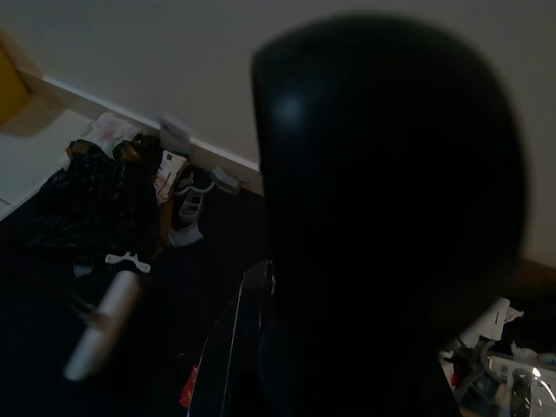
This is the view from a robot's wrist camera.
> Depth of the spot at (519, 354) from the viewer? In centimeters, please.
55.2 centimeters
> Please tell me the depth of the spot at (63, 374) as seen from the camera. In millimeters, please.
613 millimeters
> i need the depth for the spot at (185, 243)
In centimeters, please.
75.1 centimeters
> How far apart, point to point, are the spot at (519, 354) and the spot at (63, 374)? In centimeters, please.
75.2 centimeters
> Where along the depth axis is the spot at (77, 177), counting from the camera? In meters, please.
0.717 meters
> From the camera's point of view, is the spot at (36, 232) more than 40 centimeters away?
Yes
